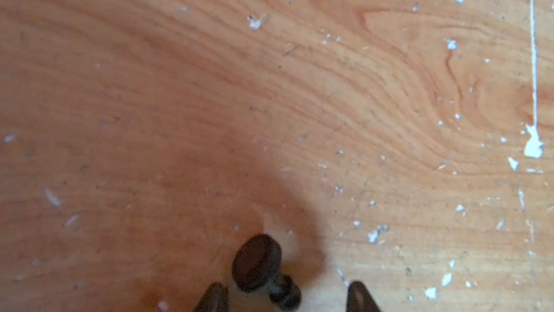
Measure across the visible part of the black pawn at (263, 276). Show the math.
Physical span ≈ 2.1 cm
Edges: (247, 242), (276, 305)
Span in the image = √((276 - 247)² + (305 - 242)²) = 69 px
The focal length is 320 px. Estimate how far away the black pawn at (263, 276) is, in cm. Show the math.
Distance = focal length × physical span / span in the image = 320 × 2.1 / 69 = 9.7 cm
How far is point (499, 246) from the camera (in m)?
0.129
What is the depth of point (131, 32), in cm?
9.1
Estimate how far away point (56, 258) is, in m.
0.084
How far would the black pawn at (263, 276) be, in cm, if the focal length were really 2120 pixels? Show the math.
Distance = focal length × physical span / span in the image = 2120 × 2.1 / 69 = 64.5 cm
